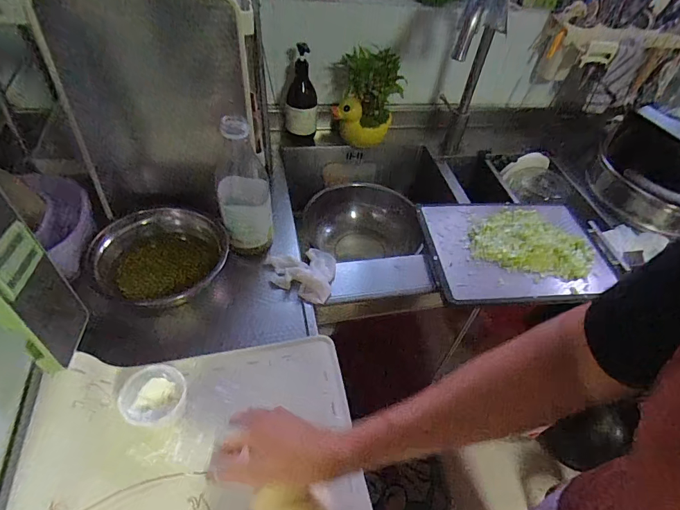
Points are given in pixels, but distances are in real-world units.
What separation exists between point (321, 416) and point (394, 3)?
85.2 centimetres

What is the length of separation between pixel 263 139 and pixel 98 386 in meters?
0.523

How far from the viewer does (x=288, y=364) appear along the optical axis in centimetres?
60.5

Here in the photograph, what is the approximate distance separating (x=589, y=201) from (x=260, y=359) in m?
0.858

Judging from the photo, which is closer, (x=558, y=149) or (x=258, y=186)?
(x=258, y=186)

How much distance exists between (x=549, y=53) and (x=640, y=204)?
18.44 inches

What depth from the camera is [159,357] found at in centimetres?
59.8

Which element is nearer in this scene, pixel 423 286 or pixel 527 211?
pixel 423 286

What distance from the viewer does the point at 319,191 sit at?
1086 millimetres

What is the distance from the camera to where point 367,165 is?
3.577 feet

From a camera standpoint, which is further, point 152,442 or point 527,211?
point 527,211

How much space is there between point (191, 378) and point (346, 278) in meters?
0.302

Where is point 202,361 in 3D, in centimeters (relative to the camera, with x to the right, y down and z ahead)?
(-20.5, 15.9, 59.9)

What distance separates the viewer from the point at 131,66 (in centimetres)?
71.3

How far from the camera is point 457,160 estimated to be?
1025 millimetres

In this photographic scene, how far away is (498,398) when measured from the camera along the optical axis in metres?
0.339

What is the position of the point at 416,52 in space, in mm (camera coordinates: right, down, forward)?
(207, -545, 1080)

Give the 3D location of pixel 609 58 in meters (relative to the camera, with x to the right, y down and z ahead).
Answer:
(0.682, -0.496, 0.984)

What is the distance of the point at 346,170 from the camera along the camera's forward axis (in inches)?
43.16

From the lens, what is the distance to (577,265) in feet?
2.514

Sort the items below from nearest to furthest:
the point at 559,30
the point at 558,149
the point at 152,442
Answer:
the point at 152,442 → the point at 559,30 → the point at 558,149

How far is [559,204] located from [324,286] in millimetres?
625

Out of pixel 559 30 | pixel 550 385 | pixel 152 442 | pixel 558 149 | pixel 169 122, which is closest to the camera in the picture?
pixel 550 385
